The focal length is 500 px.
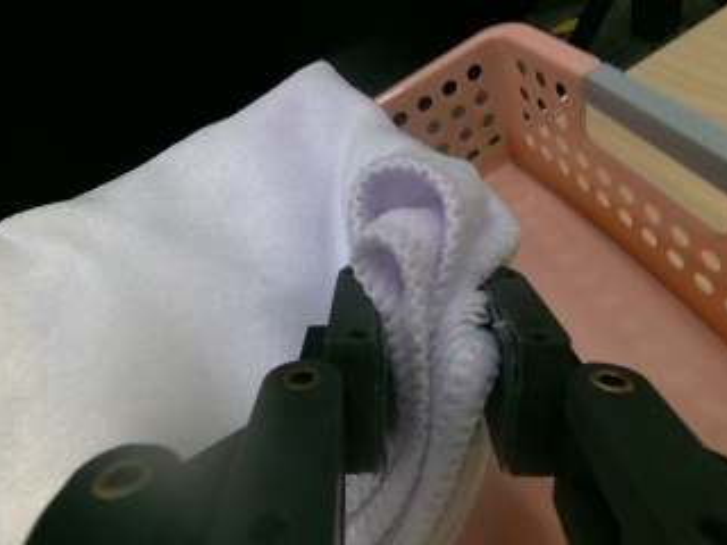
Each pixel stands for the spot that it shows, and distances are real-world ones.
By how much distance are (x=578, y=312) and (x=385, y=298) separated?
17.1 cm

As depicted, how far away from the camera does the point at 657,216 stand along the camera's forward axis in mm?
202

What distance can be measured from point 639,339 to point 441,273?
164 mm

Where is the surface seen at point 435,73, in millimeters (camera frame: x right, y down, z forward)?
(36, -99, 245)

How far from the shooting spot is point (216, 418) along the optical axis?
0.435ft

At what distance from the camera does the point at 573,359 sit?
7.6 centimetres

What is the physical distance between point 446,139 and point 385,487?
8.53 inches

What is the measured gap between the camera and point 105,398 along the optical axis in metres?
0.132

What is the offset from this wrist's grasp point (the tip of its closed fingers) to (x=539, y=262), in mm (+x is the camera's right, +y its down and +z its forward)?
(78, -12, 142)

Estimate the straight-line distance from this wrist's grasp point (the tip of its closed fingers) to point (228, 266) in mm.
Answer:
79

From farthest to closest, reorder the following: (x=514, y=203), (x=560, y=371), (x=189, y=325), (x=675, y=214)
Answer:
(x=514, y=203) > (x=675, y=214) > (x=189, y=325) > (x=560, y=371)

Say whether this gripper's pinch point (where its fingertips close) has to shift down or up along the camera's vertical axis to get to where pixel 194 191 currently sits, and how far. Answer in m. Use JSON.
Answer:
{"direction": "up", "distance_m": 0.036}

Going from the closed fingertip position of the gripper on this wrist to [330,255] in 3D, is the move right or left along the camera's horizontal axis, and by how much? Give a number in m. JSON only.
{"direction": "left", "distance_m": 0.023}

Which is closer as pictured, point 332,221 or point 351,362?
point 351,362

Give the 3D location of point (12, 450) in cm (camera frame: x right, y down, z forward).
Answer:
(-8.3, 4.2, 11.9)

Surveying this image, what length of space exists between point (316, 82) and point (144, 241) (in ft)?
0.285

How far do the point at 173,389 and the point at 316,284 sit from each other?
5.0 cm

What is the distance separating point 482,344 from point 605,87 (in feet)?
0.516

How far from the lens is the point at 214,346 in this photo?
0.148m

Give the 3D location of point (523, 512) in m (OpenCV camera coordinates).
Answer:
(0.064, 0.096, 0.194)

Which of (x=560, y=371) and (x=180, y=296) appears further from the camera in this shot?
(x=180, y=296)

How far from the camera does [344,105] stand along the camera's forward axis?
0.596 feet

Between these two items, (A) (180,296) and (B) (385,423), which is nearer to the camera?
(B) (385,423)

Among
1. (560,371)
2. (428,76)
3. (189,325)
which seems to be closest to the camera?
(560,371)

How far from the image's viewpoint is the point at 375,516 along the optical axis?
0.302 feet

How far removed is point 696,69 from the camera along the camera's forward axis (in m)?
0.284

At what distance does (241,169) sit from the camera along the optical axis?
180 millimetres
